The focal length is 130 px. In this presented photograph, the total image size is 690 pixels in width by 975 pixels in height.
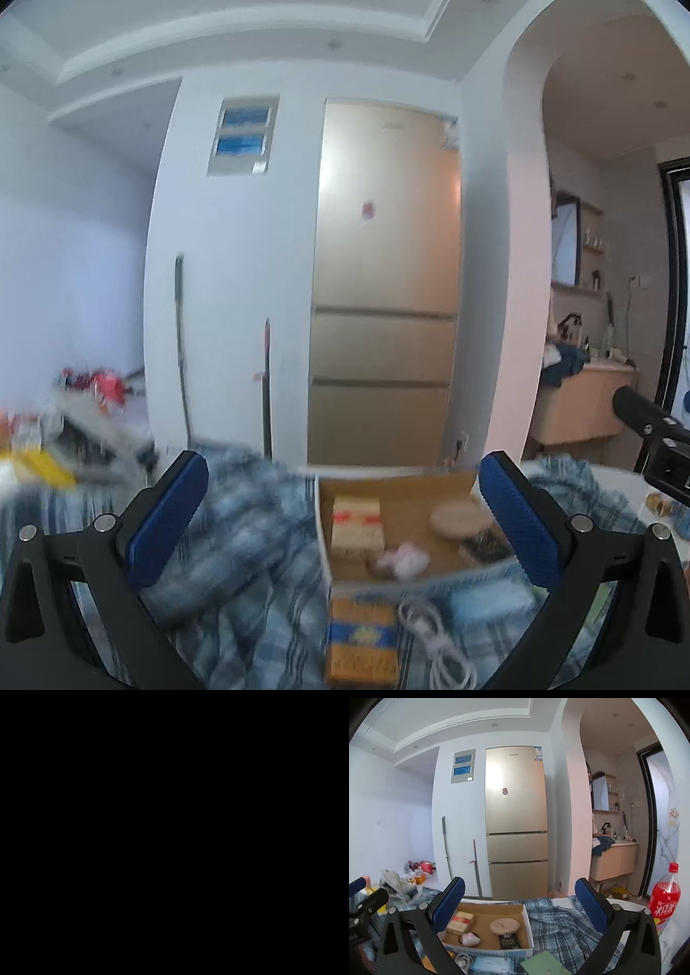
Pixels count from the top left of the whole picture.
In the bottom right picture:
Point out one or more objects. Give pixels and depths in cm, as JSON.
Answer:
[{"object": "shallow cardboard box", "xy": [485, 928], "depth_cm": 30.8}]

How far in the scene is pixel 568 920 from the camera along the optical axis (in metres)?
0.306

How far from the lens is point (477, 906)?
0.375m

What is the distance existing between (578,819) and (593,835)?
27.9 cm

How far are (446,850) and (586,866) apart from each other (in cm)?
172.3

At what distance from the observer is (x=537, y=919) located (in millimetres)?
356

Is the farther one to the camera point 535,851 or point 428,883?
point 428,883

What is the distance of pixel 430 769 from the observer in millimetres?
2146

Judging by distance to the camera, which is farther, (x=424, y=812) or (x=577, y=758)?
(x=424, y=812)

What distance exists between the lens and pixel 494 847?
42.98 inches

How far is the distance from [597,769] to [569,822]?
115.0 centimetres

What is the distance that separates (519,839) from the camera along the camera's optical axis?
1.087 meters

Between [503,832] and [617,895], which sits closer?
[503,832]

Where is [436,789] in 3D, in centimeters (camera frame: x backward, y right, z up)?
(-149.2, -117.6, 73.2)

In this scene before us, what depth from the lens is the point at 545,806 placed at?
1068mm

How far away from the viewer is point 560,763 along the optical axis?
1.269 metres

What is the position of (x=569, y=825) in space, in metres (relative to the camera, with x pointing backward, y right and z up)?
(-1.224, 0.500, 0.142)

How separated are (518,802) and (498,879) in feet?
2.252
